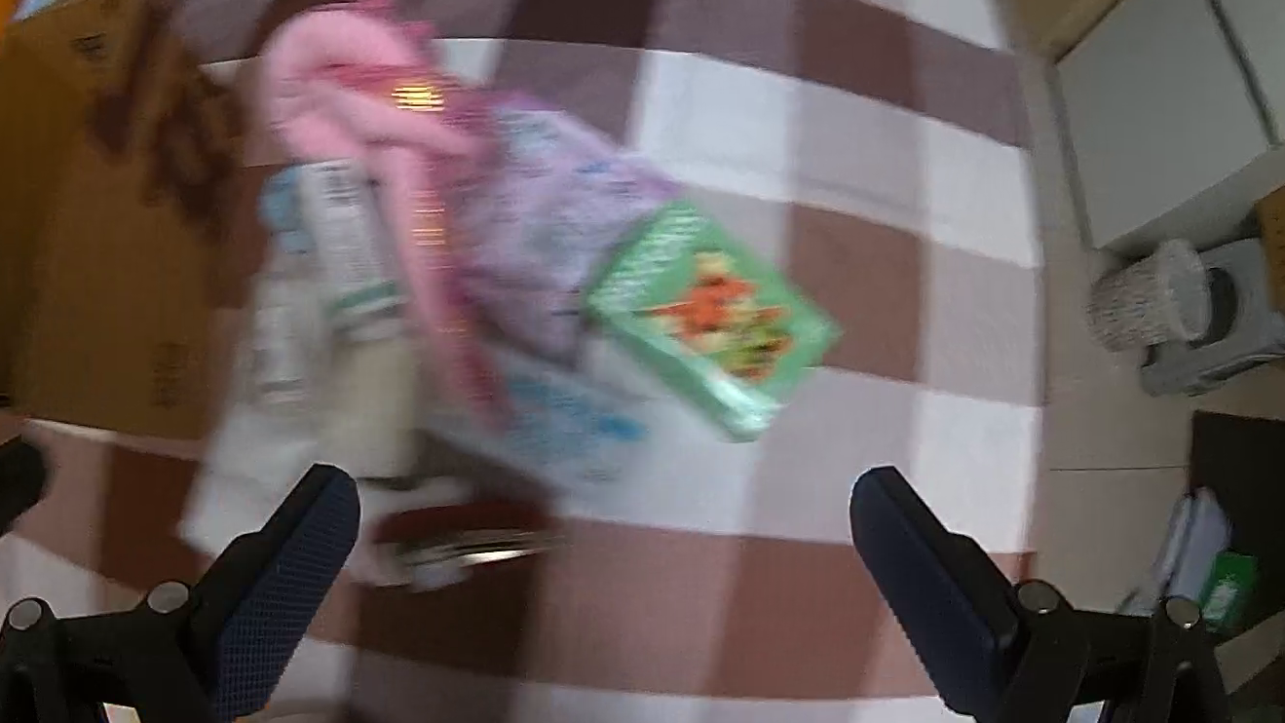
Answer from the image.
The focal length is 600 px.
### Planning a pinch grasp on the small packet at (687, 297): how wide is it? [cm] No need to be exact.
11 centimeters

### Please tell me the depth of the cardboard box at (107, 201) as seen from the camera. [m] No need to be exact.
0.21 meters

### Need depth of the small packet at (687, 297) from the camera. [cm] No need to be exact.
30 centimeters

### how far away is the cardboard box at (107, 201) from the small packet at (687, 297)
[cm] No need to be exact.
29 centimeters

